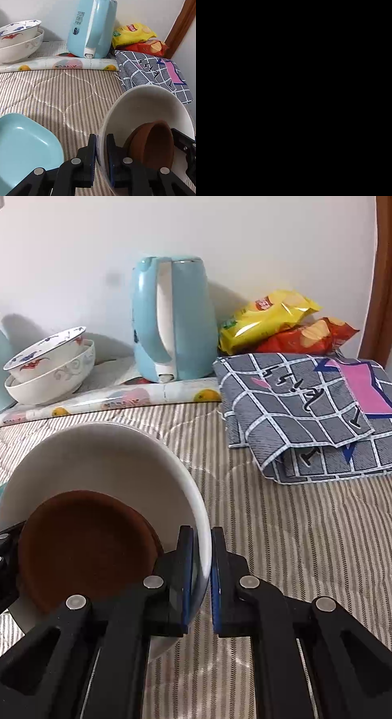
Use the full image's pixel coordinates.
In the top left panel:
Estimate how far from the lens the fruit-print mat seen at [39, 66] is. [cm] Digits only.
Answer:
29.4
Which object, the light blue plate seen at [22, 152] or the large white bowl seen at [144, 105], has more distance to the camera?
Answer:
light blue plate
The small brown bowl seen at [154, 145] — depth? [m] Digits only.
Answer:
0.122
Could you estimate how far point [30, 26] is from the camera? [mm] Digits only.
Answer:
328
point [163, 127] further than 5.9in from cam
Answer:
Nope.
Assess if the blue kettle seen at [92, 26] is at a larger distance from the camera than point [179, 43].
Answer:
Nope.
